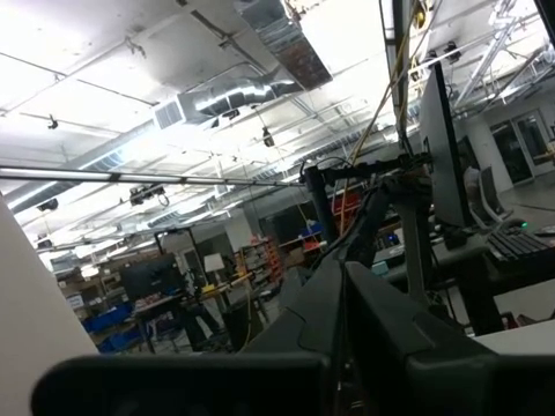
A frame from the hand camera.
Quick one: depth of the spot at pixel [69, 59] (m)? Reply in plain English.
The spot at pixel [69, 59] sits 3.016 meters from the camera.

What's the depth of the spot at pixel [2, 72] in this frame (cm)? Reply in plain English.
Relative to the camera, the spot at pixel [2, 72] sits at a depth of 296.1 centimeters.

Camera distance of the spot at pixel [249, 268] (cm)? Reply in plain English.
The range from the camera to the spot at pixel [249, 268] is 520.9 centimeters.

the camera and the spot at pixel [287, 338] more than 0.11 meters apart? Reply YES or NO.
NO

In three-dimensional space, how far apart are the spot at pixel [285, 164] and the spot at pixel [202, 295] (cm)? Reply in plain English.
The spot at pixel [202, 295] lies at a distance from the spot at pixel [285, 164] of about 207.7 centimeters.

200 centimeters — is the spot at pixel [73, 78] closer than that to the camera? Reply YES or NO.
NO

